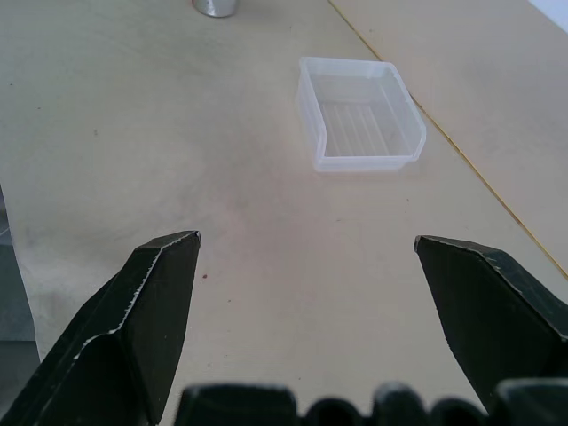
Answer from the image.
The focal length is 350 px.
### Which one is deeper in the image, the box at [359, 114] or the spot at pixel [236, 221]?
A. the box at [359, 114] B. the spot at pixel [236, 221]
A.

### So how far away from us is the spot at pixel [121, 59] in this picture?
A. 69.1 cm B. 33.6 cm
B.

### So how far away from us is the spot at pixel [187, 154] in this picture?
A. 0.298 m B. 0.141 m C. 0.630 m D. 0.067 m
A.

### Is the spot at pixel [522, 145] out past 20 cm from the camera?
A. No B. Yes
B.

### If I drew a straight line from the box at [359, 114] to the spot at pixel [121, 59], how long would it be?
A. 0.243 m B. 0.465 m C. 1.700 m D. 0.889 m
A.

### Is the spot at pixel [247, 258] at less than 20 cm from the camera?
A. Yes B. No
B.

